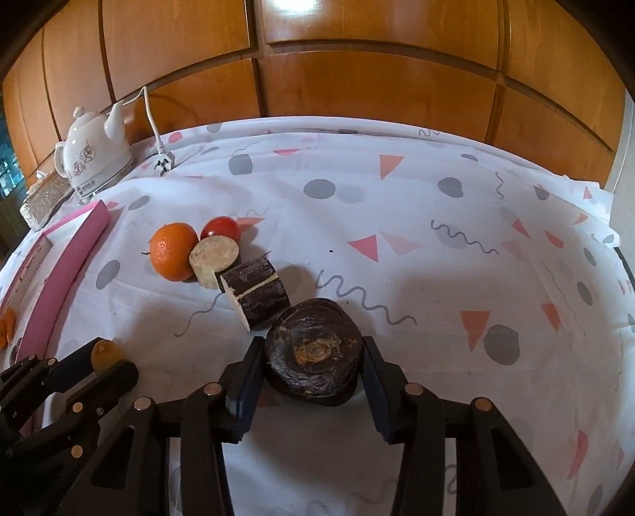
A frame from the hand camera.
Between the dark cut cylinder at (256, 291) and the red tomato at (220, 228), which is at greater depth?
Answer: It's the red tomato.
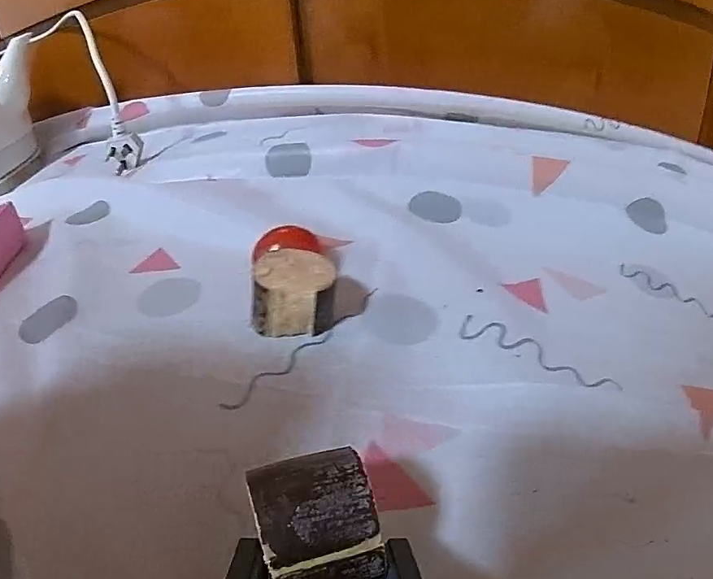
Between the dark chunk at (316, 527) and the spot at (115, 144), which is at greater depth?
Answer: It's the spot at (115, 144).
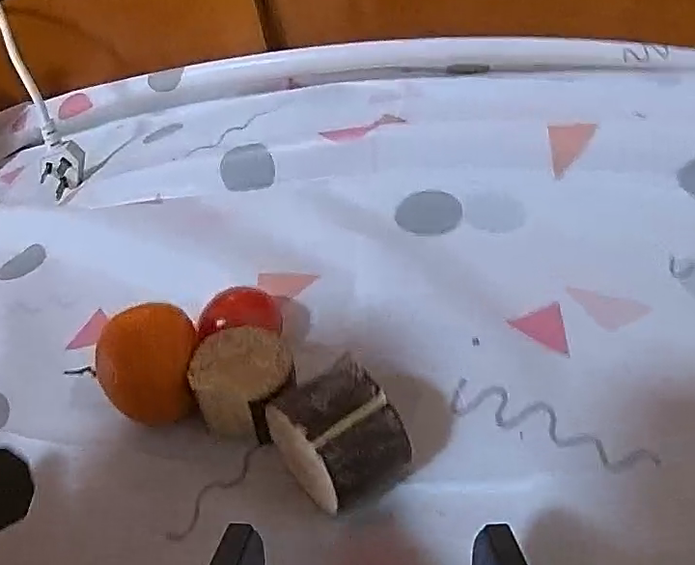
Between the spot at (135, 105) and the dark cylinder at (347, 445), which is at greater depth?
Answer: It's the spot at (135, 105).
